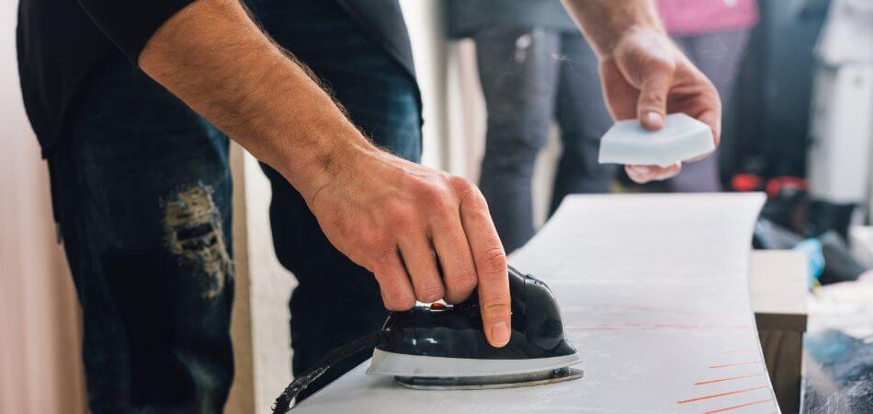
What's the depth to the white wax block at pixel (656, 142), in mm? 1052 mm
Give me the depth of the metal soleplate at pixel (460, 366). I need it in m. 0.787 m
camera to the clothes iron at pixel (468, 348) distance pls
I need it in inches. 31.1 in
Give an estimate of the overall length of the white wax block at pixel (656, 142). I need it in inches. 4.0 in
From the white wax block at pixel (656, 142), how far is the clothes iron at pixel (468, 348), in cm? 35.1 cm
